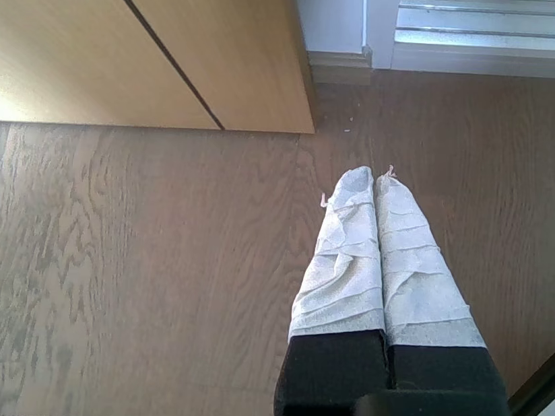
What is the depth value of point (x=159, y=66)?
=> approximately 563 millimeters
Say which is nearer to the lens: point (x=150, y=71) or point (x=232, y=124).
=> point (x=150, y=71)
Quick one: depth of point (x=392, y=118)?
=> approximately 734 millimeters
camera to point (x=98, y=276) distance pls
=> approximately 755 millimeters
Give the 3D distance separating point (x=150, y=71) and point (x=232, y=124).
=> approximately 182 millimeters
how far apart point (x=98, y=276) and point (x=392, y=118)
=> approximately 556 millimeters
